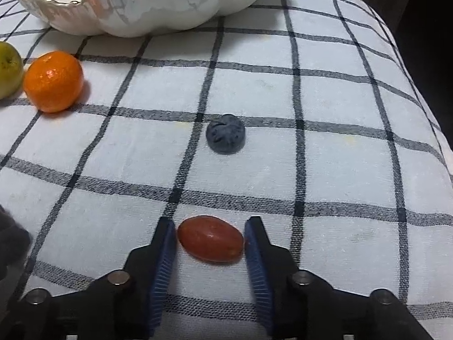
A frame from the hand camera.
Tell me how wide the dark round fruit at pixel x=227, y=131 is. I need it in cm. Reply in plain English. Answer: To fit around the dark round fruit at pixel x=227, y=131, the fingers should spread 2.1 cm.
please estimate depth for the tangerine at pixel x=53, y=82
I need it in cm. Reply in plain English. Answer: As far as I can tell, the tangerine at pixel x=53, y=82 is 15.5 cm from the camera.
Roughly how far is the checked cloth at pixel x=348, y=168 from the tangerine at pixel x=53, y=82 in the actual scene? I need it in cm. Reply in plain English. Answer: Measured point to point, the checked cloth at pixel x=348, y=168 and the tangerine at pixel x=53, y=82 are 18.6 cm apart.
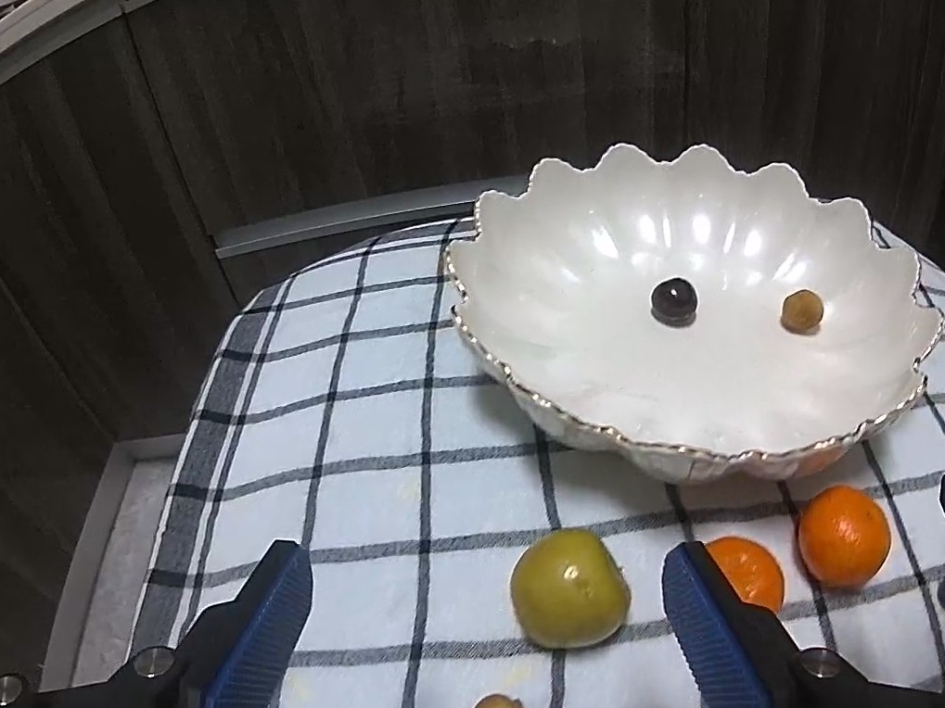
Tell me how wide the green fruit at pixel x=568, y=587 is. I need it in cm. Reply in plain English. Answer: To fit around the green fruit at pixel x=568, y=587, the fingers should spread 4.3 cm.
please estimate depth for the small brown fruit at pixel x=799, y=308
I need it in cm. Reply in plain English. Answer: As far as I can tell, the small brown fruit at pixel x=799, y=308 is 31.3 cm from the camera.
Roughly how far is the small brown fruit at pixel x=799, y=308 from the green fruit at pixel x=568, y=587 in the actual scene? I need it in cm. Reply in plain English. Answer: Measured point to point, the small brown fruit at pixel x=799, y=308 and the green fruit at pixel x=568, y=587 are 23.7 cm apart.
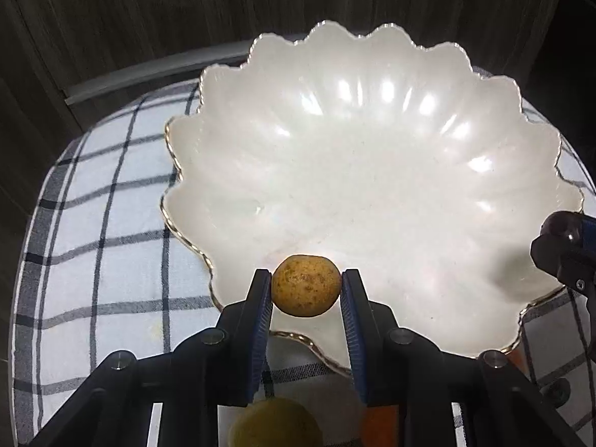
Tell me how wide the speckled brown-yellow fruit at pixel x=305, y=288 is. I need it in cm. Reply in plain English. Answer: To fit around the speckled brown-yellow fruit at pixel x=305, y=288, the fingers should spread 2.6 cm.
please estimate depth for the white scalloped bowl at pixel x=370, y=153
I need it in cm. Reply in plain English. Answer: As far as I can tell, the white scalloped bowl at pixel x=370, y=153 is 25.2 cm from the camera.
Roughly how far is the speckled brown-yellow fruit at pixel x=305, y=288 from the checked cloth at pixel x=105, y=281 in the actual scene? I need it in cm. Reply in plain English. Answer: Measured point to point, the speckled brown-yellow fruit at pixel x=305, y=288 and the checked cloth at pixel x=105, y=281 are 17.2 cm apart.
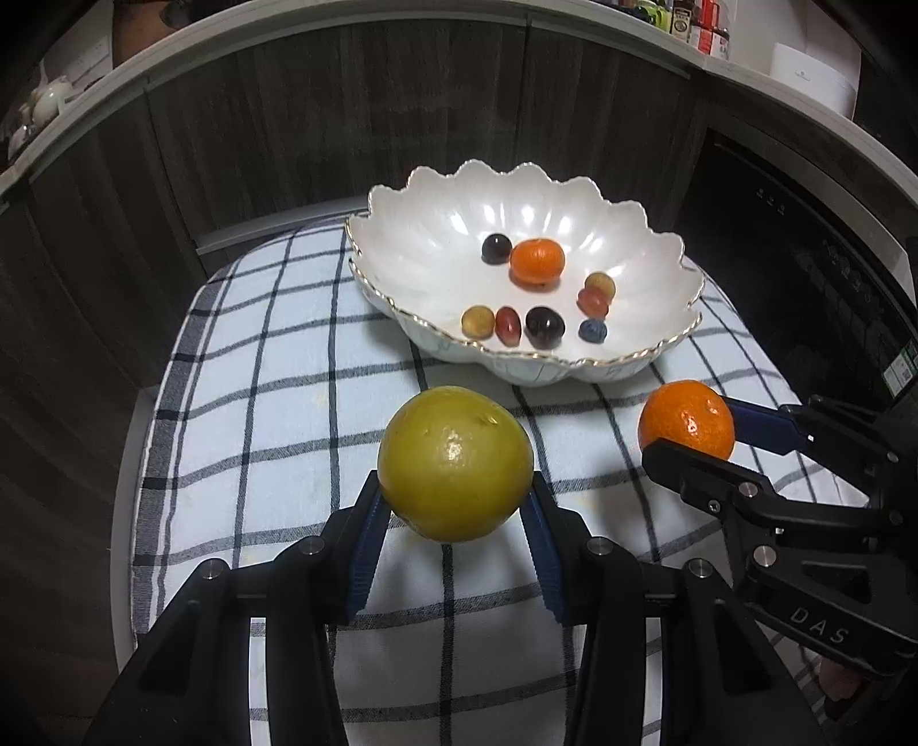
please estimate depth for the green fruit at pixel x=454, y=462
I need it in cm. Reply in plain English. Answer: As far as I can tell, the green fruit at pixel x=454, y=462 is 9.1 cm from the camera.
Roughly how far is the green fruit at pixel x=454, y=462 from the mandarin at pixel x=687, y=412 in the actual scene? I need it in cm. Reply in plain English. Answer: Measured point to point, the green fruit at pixel x=454, y=462 and the mandarin at pixel x=687, y=412 are 9.5 cm apart.
